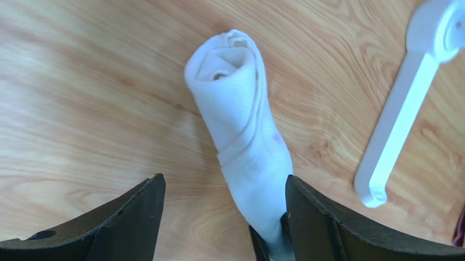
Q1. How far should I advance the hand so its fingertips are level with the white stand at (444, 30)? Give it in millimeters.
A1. Still 165 millimeters.

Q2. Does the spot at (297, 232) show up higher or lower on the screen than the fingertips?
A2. In the picture, the spot at (297, 232) appears lower than the fingertips.

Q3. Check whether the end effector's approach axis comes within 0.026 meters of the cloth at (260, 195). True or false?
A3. False.

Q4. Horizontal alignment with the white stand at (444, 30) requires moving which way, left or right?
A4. My answer: right.

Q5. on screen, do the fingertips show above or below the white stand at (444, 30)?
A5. The fingertips appear below the white stand at (444, 30) in the picture.

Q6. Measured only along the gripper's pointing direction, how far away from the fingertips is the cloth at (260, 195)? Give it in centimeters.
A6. Roughly 2.1 centimeters ahead of the tips.

